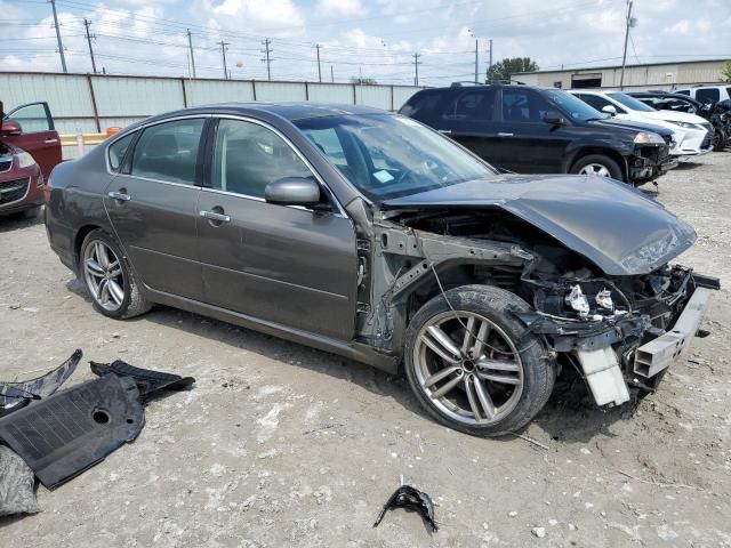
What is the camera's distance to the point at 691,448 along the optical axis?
312 centimetres

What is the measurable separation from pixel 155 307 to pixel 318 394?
2185mm

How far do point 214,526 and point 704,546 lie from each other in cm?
204

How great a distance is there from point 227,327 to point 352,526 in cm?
256

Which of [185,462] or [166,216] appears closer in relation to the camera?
[185,462]

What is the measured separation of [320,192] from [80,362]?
2.21m

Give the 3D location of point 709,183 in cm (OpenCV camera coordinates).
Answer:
(675, -178, 1186)

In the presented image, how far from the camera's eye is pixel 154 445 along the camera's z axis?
3.25 meters

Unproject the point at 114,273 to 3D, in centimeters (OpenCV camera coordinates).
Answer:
(-204, 0, 491)

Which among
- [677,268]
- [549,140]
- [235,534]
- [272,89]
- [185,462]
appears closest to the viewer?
[235,534]

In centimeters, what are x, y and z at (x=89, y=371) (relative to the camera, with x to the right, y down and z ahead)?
(-188, 67, 412)

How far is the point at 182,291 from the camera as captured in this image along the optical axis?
14.4 feet

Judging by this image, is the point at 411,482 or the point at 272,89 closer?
the point at 411,482

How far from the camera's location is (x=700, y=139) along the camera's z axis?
44.2 ft

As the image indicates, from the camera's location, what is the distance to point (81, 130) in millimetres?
18859

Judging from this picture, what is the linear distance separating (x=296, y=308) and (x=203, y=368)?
3.05ft

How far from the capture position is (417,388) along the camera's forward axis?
3.37 meters

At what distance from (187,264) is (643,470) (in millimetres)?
3060

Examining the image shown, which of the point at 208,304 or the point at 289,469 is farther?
the point at 208,304

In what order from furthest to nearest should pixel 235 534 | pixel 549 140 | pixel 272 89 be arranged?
pixel 272 89 > pixel 549 140 > pixel 235 534

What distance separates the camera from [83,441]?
3.16 m

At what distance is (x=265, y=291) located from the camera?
382cm

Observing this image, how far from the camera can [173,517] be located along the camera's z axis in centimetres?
269
